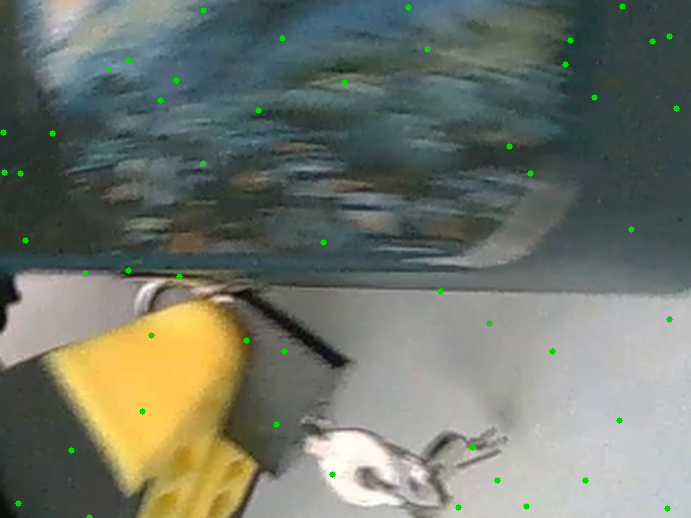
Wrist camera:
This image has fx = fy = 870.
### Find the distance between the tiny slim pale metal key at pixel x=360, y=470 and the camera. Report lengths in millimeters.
The tiny slim pale metal key at pixel x=360, y=470 sits 179 mm from the camera.

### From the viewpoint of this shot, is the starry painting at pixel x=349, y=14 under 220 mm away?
yes

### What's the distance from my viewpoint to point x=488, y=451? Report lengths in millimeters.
The range from the camera to point x=488, y=451 is 230 mm.

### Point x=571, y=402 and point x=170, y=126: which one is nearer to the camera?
In the comparison between point x=571, y=402 and point x=170, y=126, the closer to the camera is point x=170, y=126.

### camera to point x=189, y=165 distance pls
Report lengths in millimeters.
From the lens, point x=189, y=165 is about 155 mm away.

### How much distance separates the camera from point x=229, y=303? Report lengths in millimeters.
Along the camera's viewing axis, point x=229, y=303 is 182 mm out.

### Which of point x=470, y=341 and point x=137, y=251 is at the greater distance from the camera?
Comparing point x=137, y=251 and point x=470, y=341, the more distant object is point x=470, y=341.

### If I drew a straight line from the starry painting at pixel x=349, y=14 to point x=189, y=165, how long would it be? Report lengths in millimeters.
The distance separating the starry painting at pixel x=349, y=14 and point x=189, y=165 is roughly 41 mm.

